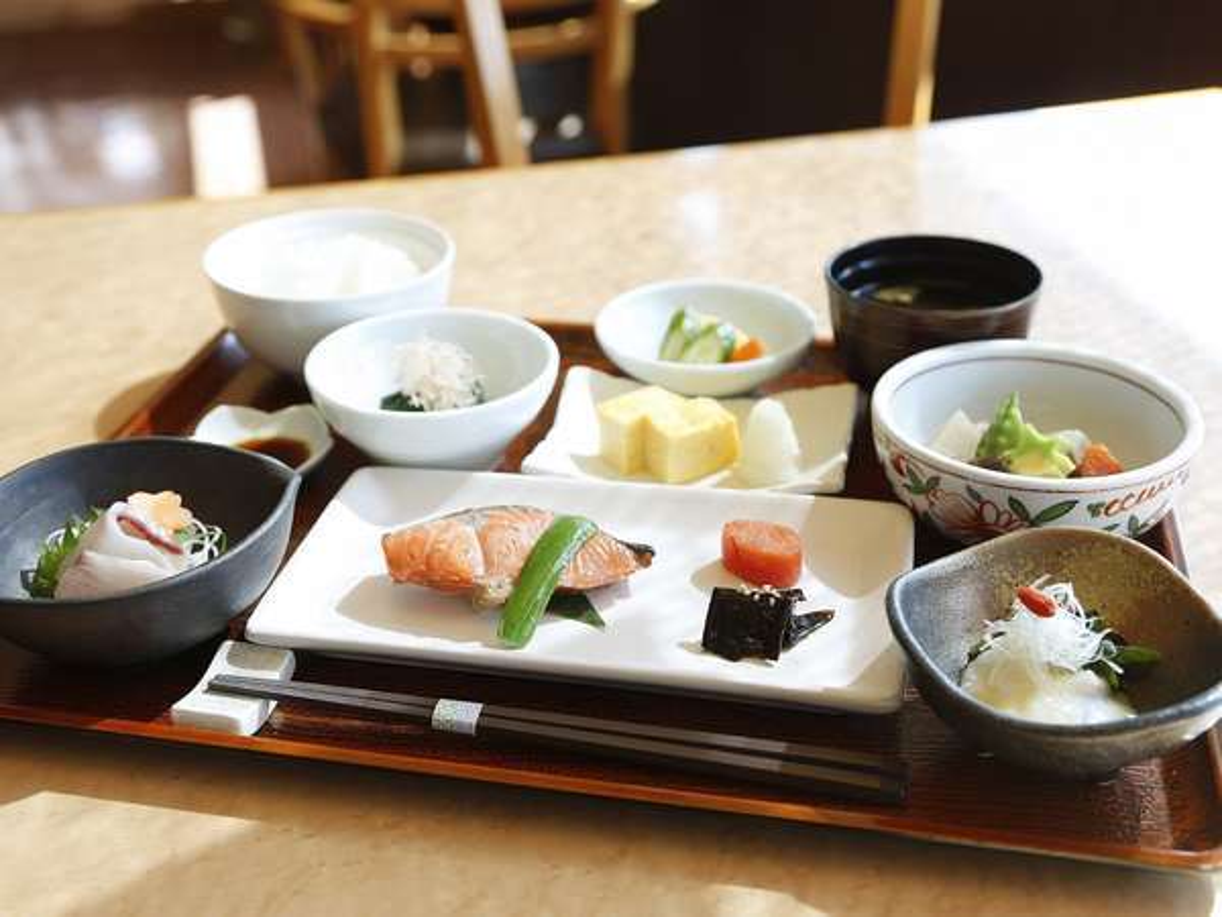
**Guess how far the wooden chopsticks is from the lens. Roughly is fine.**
56 cm

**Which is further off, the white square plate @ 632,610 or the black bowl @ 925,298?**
the black bowl

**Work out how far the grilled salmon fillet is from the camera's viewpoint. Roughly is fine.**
62 cm

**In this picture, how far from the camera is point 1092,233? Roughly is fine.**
92 cm

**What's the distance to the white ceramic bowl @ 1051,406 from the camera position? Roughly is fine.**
68 cm

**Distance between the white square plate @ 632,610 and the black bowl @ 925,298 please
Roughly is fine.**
22 cm

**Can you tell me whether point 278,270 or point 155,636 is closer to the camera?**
point 155,636

